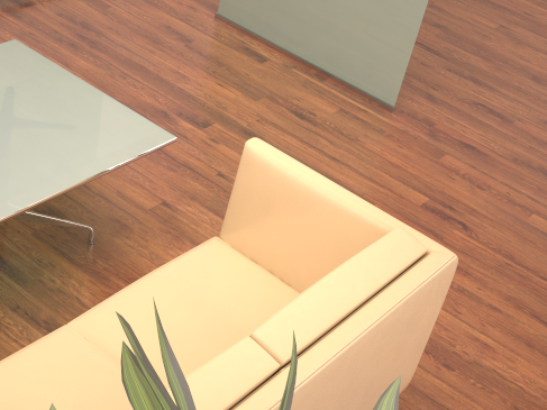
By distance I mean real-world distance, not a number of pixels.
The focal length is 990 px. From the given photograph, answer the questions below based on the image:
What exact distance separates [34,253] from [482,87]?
324 cm

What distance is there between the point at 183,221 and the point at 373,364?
1.61 meters

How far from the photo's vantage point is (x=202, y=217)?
176 inches

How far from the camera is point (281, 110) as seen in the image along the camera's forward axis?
5.42 meters

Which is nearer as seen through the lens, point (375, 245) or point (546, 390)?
point (375, 245)

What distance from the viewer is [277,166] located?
3.46m

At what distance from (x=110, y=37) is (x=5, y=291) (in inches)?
90.4

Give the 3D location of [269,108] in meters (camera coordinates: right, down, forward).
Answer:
(-0.03, -0.52, 5.41)

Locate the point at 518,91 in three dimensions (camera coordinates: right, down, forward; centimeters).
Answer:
(151, -69, 622)

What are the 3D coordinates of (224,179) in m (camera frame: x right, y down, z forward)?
(-0.24, -0.12, 4.76)

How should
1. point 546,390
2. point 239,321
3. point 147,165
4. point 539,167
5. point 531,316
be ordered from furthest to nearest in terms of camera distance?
point 539,167
point 147,165
point 531,316
point 546,390
point 239,321

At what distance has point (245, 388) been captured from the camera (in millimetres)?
2501

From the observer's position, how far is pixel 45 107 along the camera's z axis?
3.89m

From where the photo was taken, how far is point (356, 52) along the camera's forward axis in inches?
224

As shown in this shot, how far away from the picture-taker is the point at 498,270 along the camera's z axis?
461cm

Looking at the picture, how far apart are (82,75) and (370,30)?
5.23ft

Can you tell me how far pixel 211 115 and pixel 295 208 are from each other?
6.18 ft

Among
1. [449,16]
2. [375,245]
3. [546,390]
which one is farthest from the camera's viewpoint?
[449,16]

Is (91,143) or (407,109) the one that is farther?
(407,109)

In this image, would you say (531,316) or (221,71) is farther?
(221,71)

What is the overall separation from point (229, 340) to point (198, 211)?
4.44 feet

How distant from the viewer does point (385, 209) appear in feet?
15.9

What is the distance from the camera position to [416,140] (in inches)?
215
